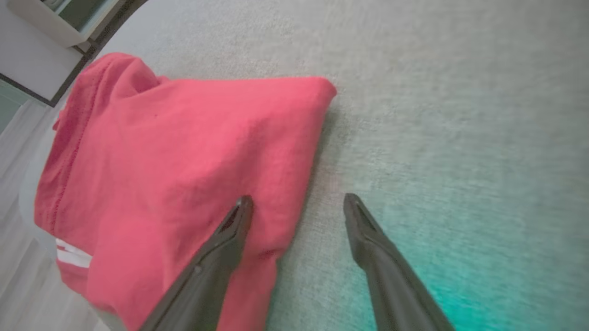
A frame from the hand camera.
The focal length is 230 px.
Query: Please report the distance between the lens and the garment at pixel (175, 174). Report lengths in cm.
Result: 10.9 centimetres
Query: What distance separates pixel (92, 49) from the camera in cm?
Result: 162.8 centimetres
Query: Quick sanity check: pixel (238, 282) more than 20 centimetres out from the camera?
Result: no
